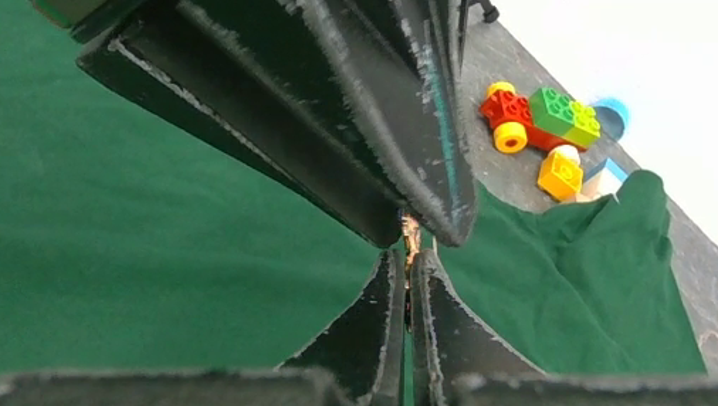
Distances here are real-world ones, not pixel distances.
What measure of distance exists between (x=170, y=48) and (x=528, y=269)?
361mm

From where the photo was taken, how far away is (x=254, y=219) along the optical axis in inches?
13.83

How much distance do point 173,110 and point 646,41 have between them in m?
0.598

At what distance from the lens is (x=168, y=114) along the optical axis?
136 mm

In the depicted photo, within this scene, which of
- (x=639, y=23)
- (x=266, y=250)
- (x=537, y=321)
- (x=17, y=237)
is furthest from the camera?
(x=639, y=23)

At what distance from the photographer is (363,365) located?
0.080m

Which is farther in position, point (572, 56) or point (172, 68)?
point (572, 56)

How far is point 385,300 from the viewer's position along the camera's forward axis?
0.108 m

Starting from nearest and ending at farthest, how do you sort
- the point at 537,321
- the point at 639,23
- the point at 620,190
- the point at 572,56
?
the point at 537,321 < the point at 620,190 < the point at 639,23 < the point at 572,56

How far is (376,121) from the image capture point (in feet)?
0.365

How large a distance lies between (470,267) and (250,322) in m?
0.166

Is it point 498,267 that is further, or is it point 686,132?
point 686,132

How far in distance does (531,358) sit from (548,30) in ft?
1.308

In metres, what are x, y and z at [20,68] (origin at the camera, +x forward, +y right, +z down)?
(0.331, -0.174, -0.070)

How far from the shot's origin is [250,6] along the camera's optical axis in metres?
0.095

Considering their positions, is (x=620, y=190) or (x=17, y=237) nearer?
(x=17, y=237)

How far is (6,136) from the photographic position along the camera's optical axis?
308 mm

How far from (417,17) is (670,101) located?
596 mm

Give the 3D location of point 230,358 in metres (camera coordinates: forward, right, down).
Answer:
(0.302, -0.061, 0.074)

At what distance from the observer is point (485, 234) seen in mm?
439

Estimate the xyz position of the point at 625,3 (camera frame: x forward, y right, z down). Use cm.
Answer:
(60.0, 27.2, -20.4)

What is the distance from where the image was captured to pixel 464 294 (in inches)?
15.69

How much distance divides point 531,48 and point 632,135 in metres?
0.148
